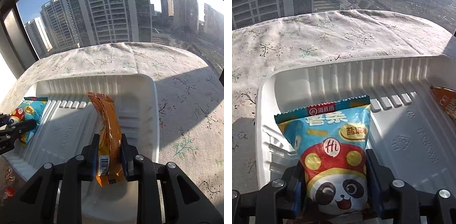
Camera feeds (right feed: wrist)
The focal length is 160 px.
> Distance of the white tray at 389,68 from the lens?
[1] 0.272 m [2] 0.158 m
2
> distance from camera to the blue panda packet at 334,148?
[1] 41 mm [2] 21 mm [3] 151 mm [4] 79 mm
4
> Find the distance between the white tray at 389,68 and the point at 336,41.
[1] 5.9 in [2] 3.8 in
2
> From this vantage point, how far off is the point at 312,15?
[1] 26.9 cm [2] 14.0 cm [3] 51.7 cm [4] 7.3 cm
1
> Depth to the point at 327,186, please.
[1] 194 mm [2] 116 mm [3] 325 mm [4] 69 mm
4
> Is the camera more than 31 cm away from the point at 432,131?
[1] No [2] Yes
1
